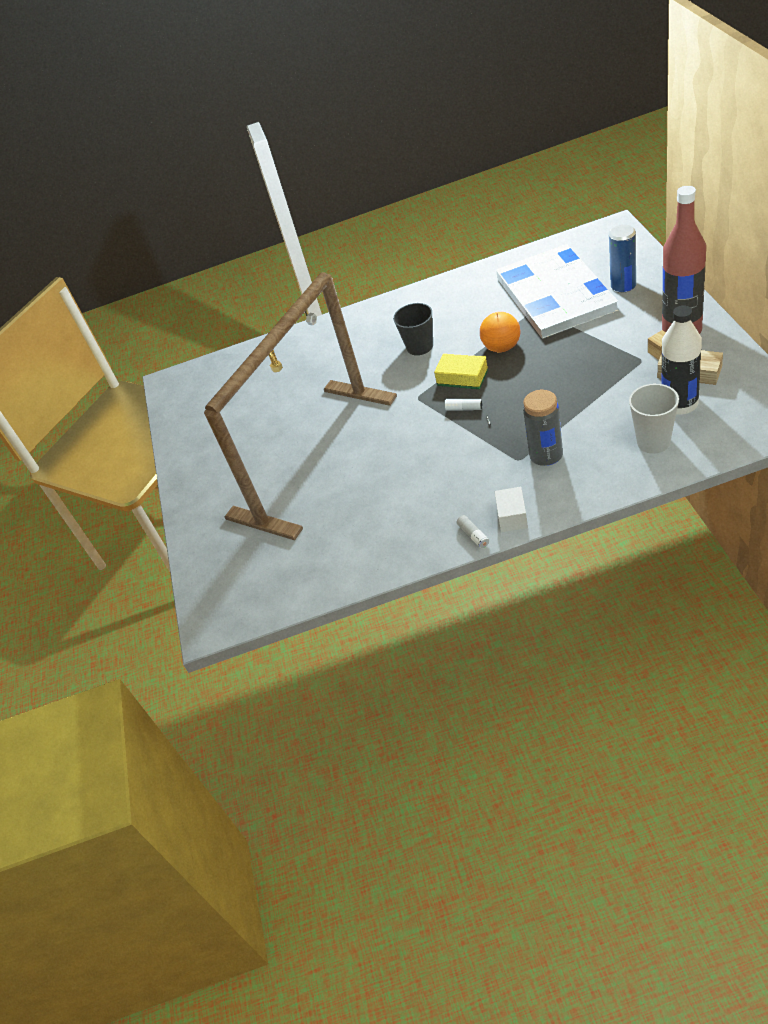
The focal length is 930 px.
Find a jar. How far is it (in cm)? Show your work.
Pixel: (543, 427)
Endpoints: (526, 429), (560, 425)
Span in pixels = sqrt((560 - 526)^2 + (429 - 425)^2) = 34 px
True span ≈ 5.8 cm
Depth = focal length * true span / span in pixels = 930 * 5.8 / 34 = 158.6 cm
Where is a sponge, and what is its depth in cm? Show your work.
Pixel: (461, 371)
Endpoints: (435, 369), (486, 373)
Span in pixels = sqrt((486 - 435)^2 + (373 - 369)^2) = 51 px
True span ≈ 10.1 cm
Depth = focal length * true span / span in pixels = 930 * 10.1 / 51 = 184.2 cm
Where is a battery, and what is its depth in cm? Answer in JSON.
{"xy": [472, 531], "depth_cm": 157.7}
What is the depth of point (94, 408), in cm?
284.7
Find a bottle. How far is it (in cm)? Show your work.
Pixel: (684, 263)
Endpoints: (663, 259), (705, 260)
Span in pixels = sqrt((705 - 663)^2 + (260 - 259)^2) = 42 px
True span ≈ 7.4 cm
Depth = focal length * true span / span in pixels = 930 * 7.4 / 42 = 163.9 cm
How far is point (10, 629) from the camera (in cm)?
294.2
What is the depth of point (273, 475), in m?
1.803
